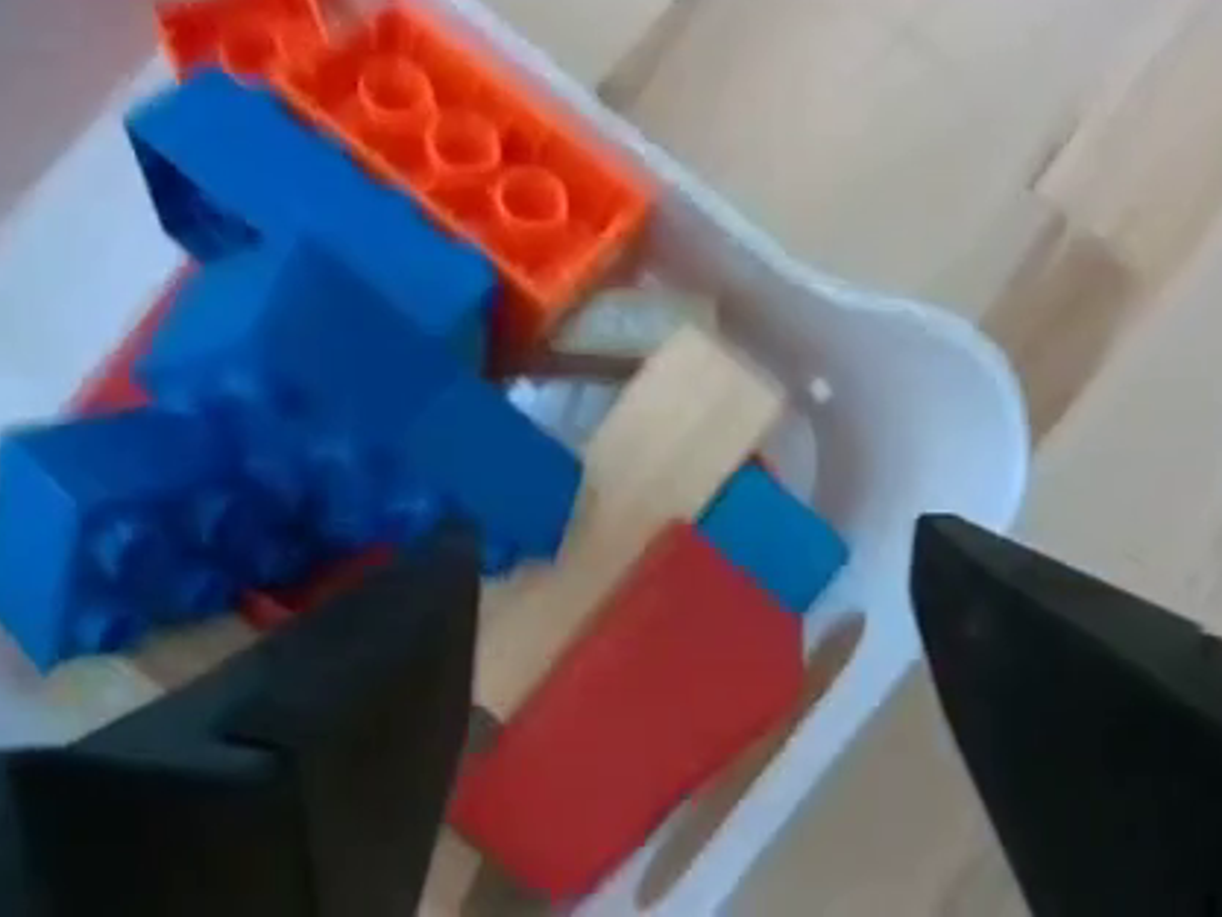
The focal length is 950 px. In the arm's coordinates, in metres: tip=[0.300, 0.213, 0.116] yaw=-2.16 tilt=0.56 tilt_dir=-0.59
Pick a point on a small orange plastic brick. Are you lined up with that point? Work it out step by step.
Small orange plastic brick: at (523, 188)
Where the gripper would land: (673, 575)
Gap right in the picture ≈ -0.024 m
Gap up in the picture ≈ 0.069 m
Picture right, in the arm's axes = (cos(yaw), sin(yaw)) = (cos(-2.16), sin(-2.16)) = (-0.556, -0.831)
Picture up, in the arm's axes = (-sin(yaw), cos(yaw)) = (0.831, -0.556)
Move = gap right × picture right + gap up × picture up = -0.024 × (-0.556, -0.831) + 0.069 × (0.831, -0.556) = (0.071, -0.018) m
Target = tip + move = (0.300, 0.213) + (0.071, -0.018) = (0.371, 0.195) m
Distance to move = √(0.071² + (-0.018)²) = 0.073 m
Lined up (within 0.02 m)? 0.073 ≥ 0.02, so no
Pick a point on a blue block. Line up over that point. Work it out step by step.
Blue block: at (769, 534)
Where the gripper would land: (673, 575)
Gap right in the picture ≈ 0.017 m
Gap up in the picture ≈ 0.007 m
Picture right, in the arm's axes = (cos(yaw), sin(yaw)) = (cos(-2.16), sin(-2.16)) = (-0.556, -0.831)
Picture up, in the arm's axes = (-sin(yaw), cos(yaw)) = (0.831, -0.556)
Move = gap right × picture right + gap up × picture up = 0.017 × (-0.556, -0.831) + 0.007 × (0.831, -0.556) = (-0.004, -0.018) m
Target = tip + move = (0.300, 0.213) + (-0.004, -0.018) = (0.296, 0.195) m
Distance to move = √((-0.004)² + (-0.018)²) = 0.018 m
Lined up already (within 0.02 m)? 0.018 < 0.02, so yes
